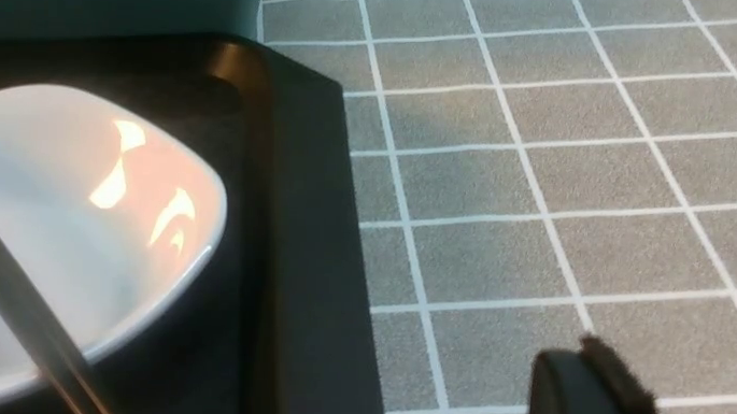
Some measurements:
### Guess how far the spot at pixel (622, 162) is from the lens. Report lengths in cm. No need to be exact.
37 centimetres from the camera.

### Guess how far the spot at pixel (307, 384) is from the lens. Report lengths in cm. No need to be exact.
25 centimetres from the camera.

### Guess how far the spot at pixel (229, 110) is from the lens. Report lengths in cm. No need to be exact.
38 centimetres from the camera.

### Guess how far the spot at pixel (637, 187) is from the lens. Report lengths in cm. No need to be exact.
36 centimetres from the camera.

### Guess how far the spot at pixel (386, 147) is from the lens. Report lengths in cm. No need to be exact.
38 centimetres from the camera.

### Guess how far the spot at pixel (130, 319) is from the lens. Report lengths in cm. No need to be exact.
26 centimetres from the camera.

